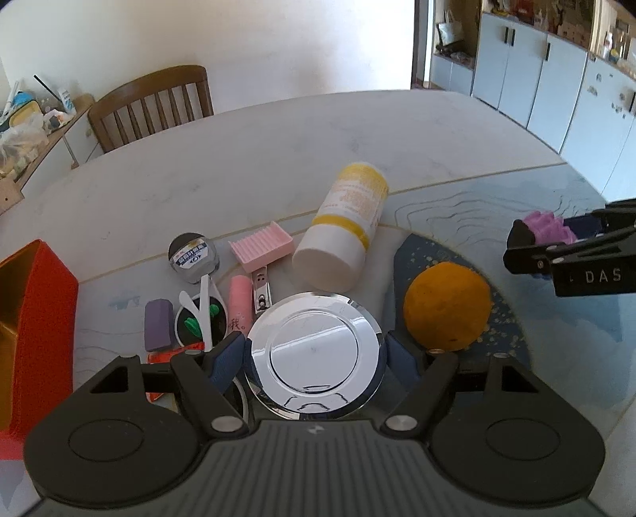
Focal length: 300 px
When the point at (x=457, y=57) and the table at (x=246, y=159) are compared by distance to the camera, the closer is the table at (x=246, y=159).
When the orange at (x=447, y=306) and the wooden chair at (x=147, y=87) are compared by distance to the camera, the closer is the orange.
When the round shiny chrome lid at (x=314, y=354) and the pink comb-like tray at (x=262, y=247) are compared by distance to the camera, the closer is the round shiny chrome lid.
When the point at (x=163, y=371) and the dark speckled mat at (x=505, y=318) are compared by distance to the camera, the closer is the point at (x=163, y=371).
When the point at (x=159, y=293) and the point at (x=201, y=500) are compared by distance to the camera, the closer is the point at (x=201, y=500).
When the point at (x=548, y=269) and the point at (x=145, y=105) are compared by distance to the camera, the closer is the point at (x=548, y=269).
